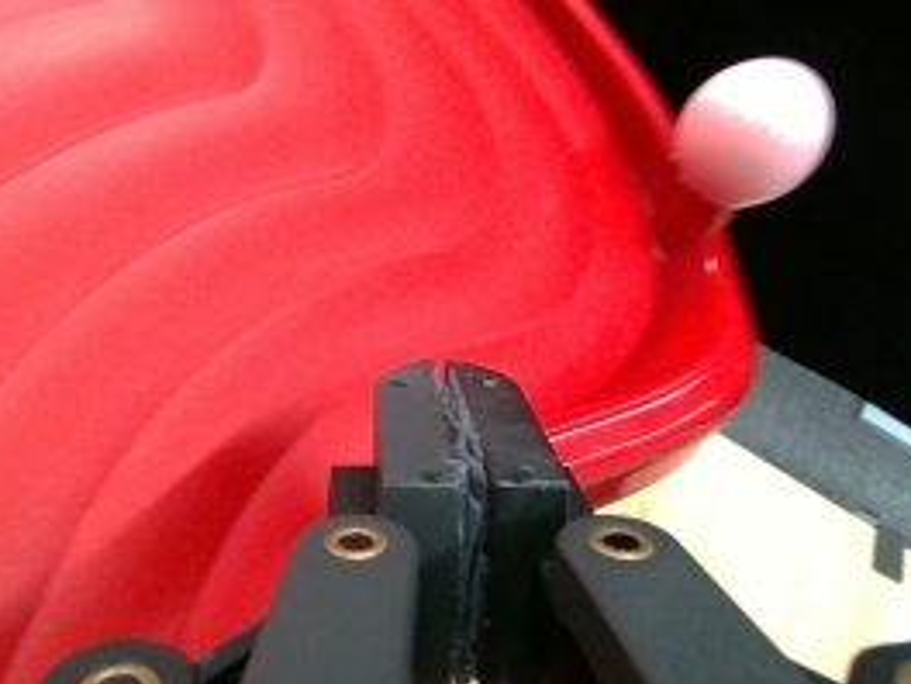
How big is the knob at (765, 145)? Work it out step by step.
Physical span ~ 3.1 cm
Endpoints: (703, 82), (803, 183)
Span in pixels = sqrt((803 - 703)**2 + (183 - 82)**2) = 142 px
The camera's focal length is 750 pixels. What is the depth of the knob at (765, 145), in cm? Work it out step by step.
Depth = focal length * physical span / span in pixels = 750 * 3.1 / 142 = 16.4 cm
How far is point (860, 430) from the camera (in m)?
1.519
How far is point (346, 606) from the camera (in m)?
0.064
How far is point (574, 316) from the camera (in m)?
0.164
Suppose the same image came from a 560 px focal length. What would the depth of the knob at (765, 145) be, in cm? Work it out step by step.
Depth = focal length * physical span / span in pixels = 560 * 3.1 / 142 = 12.2 cm
